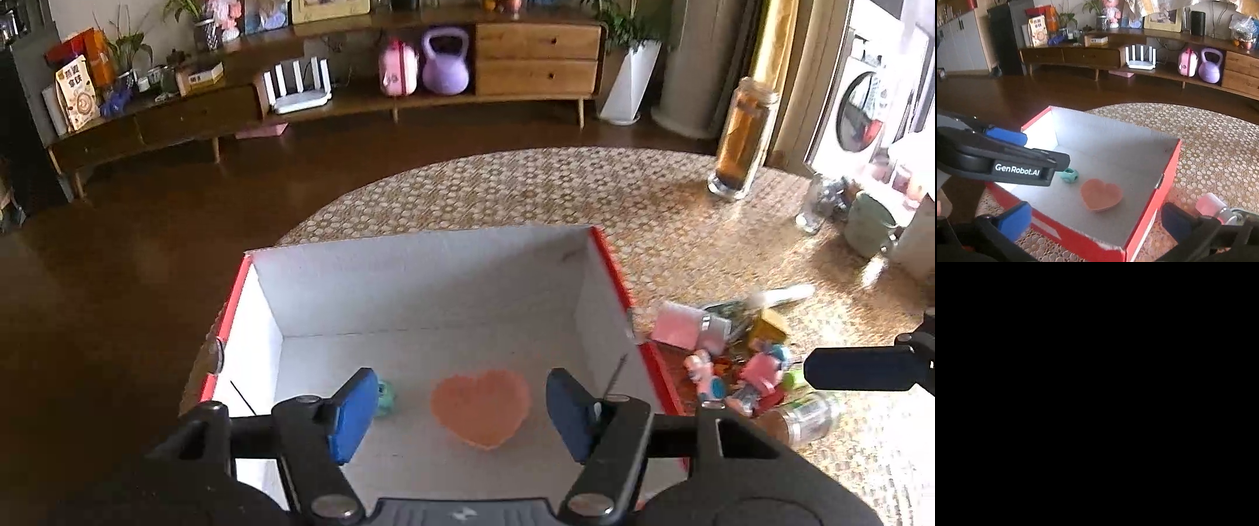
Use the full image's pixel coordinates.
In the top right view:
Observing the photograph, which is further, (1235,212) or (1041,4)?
(1041,4)

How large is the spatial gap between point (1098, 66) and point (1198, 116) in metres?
1.463

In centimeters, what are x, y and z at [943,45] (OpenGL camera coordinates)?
(-267.4, 156.3, -290.4)

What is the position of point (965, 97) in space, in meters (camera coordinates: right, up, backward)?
(-1.541, 0.423, -2.205)

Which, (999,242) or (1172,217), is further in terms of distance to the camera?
(1172,217)

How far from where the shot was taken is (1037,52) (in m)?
2.115

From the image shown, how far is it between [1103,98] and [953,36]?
272.1 cm

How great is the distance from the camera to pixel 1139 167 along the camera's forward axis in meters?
0.410

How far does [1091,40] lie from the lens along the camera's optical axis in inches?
71.44

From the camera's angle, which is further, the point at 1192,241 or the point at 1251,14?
the point at 1251,14

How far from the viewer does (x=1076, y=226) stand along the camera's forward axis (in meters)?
0.336

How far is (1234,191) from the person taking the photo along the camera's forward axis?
35.6cm

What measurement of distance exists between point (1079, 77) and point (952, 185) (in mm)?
1523

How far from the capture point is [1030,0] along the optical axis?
208.6cm

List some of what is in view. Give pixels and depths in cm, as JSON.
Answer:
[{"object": "pink heart-shaped dish", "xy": [1101, 195], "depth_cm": 35.7}]

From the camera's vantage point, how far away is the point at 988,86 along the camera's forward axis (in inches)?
92.03

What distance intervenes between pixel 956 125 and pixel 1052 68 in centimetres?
244.9

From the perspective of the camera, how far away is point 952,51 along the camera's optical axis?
2831 mm
